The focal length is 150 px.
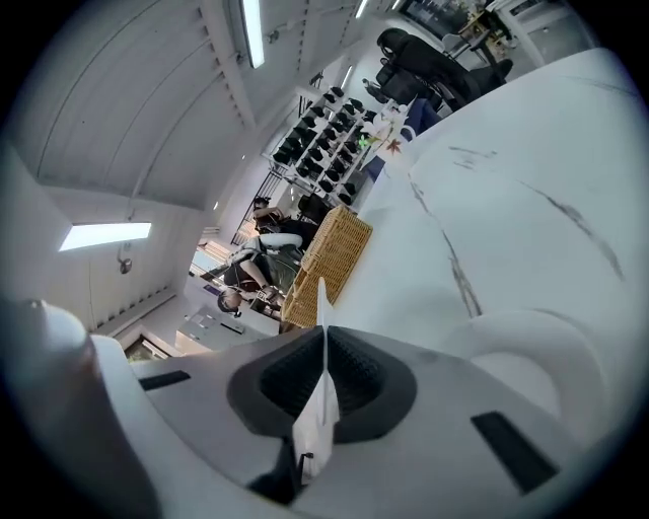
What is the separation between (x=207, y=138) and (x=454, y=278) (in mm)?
3176

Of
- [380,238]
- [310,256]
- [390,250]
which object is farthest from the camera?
[310,256]

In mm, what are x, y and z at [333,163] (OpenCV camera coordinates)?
(95, -1514, 2361)

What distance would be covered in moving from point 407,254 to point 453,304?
0.110m

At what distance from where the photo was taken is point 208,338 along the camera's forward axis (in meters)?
1.836

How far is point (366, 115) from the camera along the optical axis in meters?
2.324

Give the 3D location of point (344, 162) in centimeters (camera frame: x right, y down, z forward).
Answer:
(28.9, -156.8, 240.6)

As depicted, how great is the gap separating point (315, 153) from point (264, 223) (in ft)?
4.701

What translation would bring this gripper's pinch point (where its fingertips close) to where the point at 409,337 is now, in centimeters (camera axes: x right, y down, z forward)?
(10.0, 4.2, 4.3)

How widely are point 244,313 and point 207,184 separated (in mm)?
2751

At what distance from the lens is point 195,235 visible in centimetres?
249.4

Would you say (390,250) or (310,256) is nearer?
(390,250)

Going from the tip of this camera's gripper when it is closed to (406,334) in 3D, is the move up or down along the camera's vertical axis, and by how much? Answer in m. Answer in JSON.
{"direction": "down", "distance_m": 0.041}

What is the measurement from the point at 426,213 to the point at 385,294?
147mm

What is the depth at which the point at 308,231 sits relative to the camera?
2.201 metres

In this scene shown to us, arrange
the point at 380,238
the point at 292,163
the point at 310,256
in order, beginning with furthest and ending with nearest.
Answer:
the point at 292,163
the point at 310,256
the point at 380,238

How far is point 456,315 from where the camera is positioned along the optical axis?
0.374ft

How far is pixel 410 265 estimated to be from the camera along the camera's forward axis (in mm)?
206

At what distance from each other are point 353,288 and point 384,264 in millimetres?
93

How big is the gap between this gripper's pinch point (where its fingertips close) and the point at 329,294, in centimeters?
25.6

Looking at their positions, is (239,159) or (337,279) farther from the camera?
(239,159)

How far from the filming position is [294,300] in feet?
1.111

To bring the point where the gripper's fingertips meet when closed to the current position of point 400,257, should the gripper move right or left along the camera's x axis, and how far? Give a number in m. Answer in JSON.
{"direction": "right", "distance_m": 0.124}

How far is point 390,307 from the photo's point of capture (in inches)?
7.85

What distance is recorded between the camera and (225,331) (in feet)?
7.107

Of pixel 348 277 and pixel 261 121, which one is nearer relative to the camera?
pixel 348 277

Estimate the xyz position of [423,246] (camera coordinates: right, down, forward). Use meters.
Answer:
(0.137, -0.010, 0.198)
